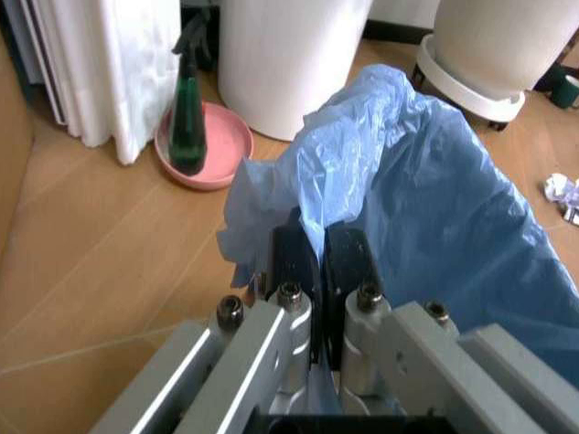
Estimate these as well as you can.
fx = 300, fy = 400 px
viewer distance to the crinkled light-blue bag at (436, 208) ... 9.3 inches
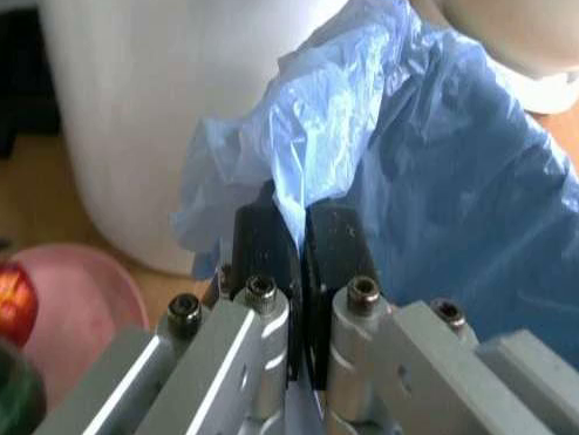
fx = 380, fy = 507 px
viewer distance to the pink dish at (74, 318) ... 16.5 inches
